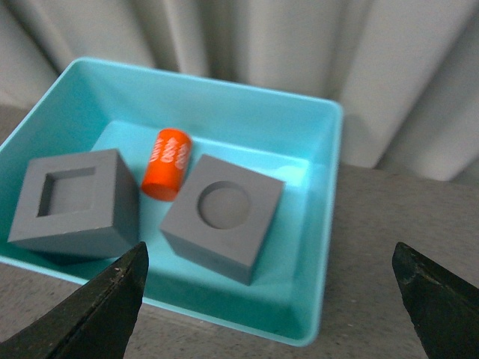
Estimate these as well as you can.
Operator: Check whether the orange cylinder at (167, 167) measures more than 6 cm from side to side.
Robot: no
Operator: For this image, determine the depth of the orange cylinder at (167, 167). (Unit: centimetres)
Robot: About 33.9 cm.
Operator: Determine the distance from the orange cylinder at (167, 167) to the box at (103, 105). (Unit: centimetres)
Robot: approx 15.2 cm
Operator: Length of the orange cylinder at (167, 167) (longest side)? (Unit: centimetres)
Robot: Approximately 8.9 cm.
Operator: What's the distance from my viewpoint to the box at (103, 105)? (Unit: centimetres)
Robot: Roughly 40.4 cm from the viewpoint.
